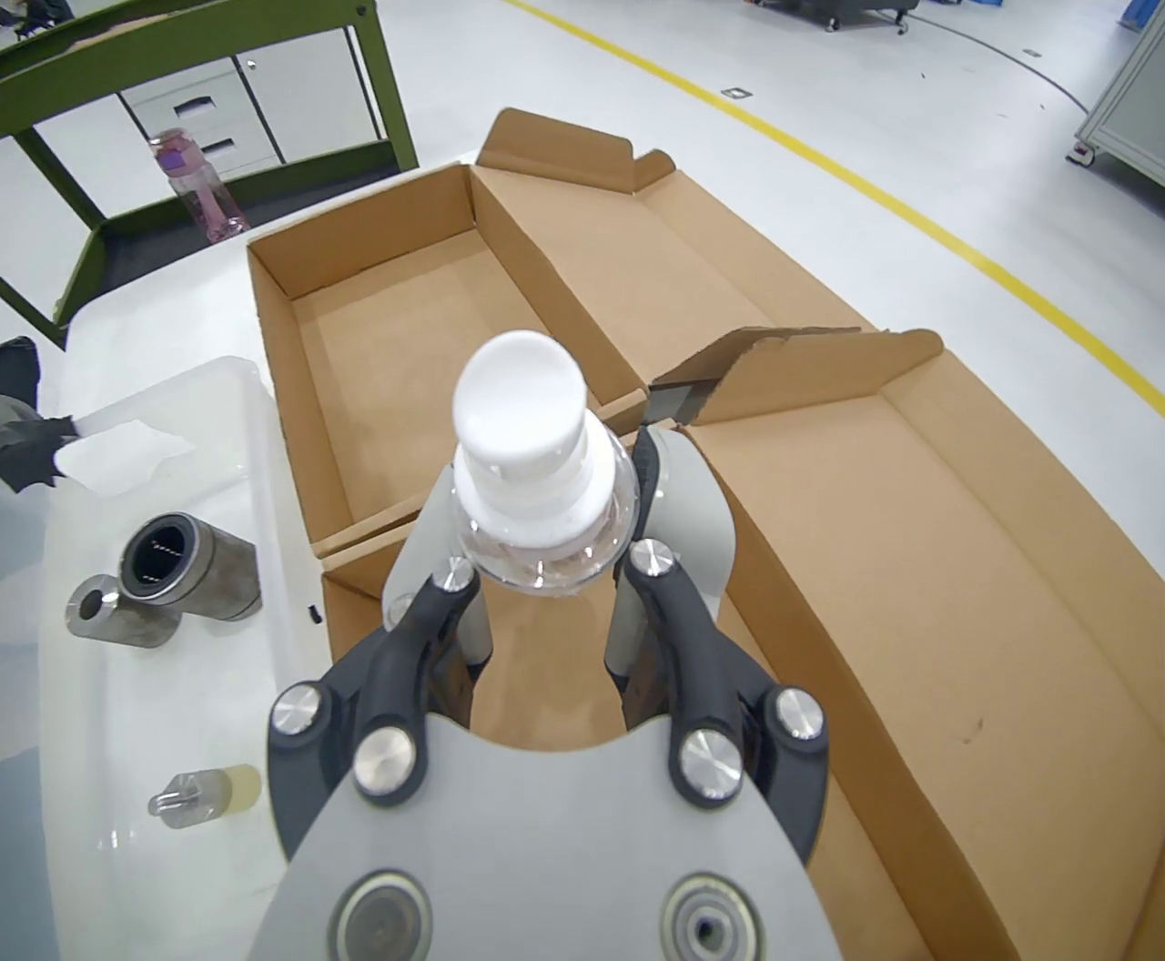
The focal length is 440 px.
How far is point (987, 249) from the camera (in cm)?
134.7
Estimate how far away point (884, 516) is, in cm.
24.7
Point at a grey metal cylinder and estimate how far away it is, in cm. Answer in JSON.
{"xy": [196, 569], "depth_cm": 23.1}
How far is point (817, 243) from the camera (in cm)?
137.0
